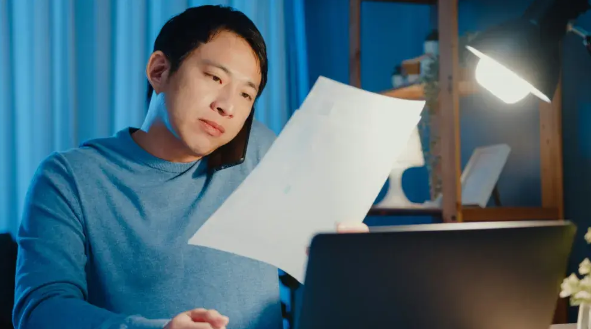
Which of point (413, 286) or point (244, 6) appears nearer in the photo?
point (413, 286)

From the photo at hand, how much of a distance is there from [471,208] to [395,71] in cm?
79

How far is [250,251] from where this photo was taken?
2.10 ft

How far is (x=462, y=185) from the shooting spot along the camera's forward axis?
6.43 feet

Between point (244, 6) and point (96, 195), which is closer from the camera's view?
point (96, 195)

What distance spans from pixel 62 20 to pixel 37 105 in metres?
0.36

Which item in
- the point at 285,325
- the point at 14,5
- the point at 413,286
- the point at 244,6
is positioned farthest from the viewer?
the point at 244,6

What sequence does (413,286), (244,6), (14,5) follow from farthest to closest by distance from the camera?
(244,6) → (14,5) → (413,286)

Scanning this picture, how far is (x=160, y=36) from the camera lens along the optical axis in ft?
3.23

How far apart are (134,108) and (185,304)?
1.59 meters

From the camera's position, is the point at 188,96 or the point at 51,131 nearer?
the point at 188,96

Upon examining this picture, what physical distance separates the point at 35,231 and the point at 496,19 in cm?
183

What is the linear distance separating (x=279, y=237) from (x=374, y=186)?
139mm

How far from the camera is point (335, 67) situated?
9.35 ft

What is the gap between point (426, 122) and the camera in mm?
2088

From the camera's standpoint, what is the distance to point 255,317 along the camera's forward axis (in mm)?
1045

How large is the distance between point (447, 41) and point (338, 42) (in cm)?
125

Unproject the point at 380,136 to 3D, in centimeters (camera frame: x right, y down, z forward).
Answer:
(11, -3, 70)

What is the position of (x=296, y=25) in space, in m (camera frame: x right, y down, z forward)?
(0.00, -0.69, 2.77)

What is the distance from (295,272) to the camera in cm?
68

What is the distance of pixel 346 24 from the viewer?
283 cm

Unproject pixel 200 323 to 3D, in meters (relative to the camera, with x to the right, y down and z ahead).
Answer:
(-0.09, 0.15, 0.53)

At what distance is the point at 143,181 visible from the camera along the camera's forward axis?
3.22 feet
